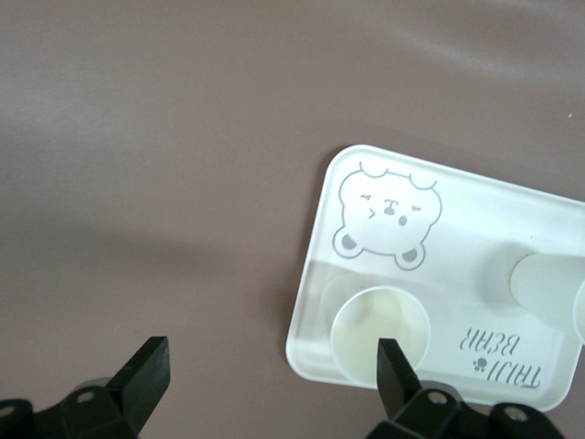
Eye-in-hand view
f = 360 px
(1) Is the camera closer to the point at (556, 225) than to the point at (194, 101)? (Y/N)
Solution: N.
(2) From where this photo was taken, how far away is the point at (17, 326), in cm?
Solution: Around 30.0 centimeters.
(3) How far back from the lens is the point at (399, 223), in cm?
Solution: Around 33.4 centimeters.
(4) When you look at this picture and think about how far things are from the camera, which would you say is nearer, the point at (570, 58) or the point at (97, 116)?
Solution: The point at (97, 116).
(5) Distance from camera to the point at (347, 208): does it exceed 40 centimeters? (Y/N)
Solution: N.
(6) Any idea how far the point at (556, 225) is from the point at (570, 58), in cm?
Solution: Around 16.4 centimeters.
